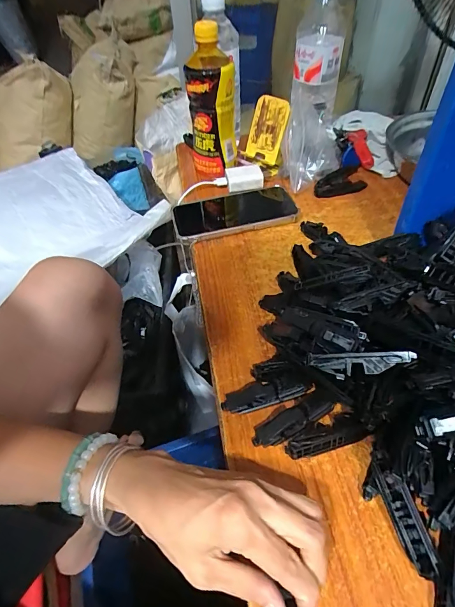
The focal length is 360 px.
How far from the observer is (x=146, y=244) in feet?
2.944

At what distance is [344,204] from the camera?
1.673 feet

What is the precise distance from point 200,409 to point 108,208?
54.9 centimetres

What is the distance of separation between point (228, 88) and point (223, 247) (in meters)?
0.210

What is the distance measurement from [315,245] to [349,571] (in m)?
0.316

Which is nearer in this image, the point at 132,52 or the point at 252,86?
the point at 132,52

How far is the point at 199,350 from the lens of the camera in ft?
2.859

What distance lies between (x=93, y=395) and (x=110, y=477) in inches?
6.26

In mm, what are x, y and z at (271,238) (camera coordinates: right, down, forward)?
(57, -85, 465)

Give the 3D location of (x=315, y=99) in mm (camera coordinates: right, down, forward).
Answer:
(132, -307, 538)

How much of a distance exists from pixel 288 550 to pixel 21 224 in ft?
2.746

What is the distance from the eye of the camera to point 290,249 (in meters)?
0.446

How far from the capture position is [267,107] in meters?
0.541

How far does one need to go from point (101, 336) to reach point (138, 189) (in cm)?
75.6

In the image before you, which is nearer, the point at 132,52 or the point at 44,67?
the point at 44,67

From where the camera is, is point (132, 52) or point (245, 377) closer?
point (245, 377)

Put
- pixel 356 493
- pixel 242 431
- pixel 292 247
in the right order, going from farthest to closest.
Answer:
pixel 292 247, pixel 242 431, pixel 356 493

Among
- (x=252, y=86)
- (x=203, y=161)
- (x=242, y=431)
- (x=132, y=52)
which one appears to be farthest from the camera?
(x=252, y=86)

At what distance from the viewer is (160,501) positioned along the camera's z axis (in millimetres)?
225

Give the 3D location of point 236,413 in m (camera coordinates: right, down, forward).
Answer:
(0.008, 0.095, 0.309)

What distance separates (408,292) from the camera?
0.313m

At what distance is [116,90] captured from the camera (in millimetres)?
1205

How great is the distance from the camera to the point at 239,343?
1.175 feet
